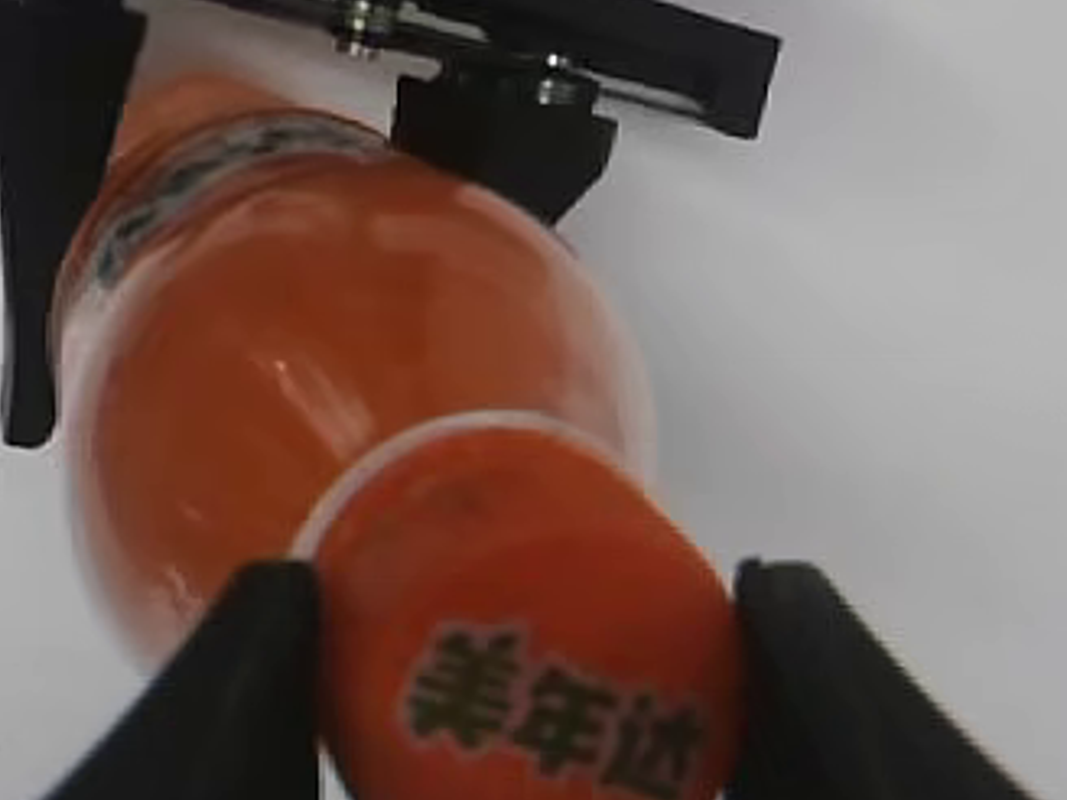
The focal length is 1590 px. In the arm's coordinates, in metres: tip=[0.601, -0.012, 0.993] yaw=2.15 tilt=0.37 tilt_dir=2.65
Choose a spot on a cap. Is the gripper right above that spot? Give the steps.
Cap: at (525, 726)
Where the gripper would land: (532, 690)
Error right in the image ≈ -0.005 m
Error up in the image ≈ 0.006 m, ignoring height (the point only appears below the landing spot because of the viewpoint)
Image right, in the arm's axes = (cos(yaw), sin(yaw)) = (cos(2.15), sin(2.15)) = (-0.547, 0.837)
Image up, in the arm's axes = (-sin(yaw), cos(yaw)) = (-0.837, -0.547)
Move = error right · image right + error up · image up = -0.005 · (-0.547, 0.837) + 0.006 · (-0.837, -0.547) = (-0.002, -0.007) m
Goal = tip + move = (0.601, -0.012) + (-0.002, -0.007) = (0.599, -0.019) m
Distance to move = √((-0.002)² + (-0.007)²) = 0.007 m
Lined up (within 0.02 m)? 0.007 < 0.02, so yes
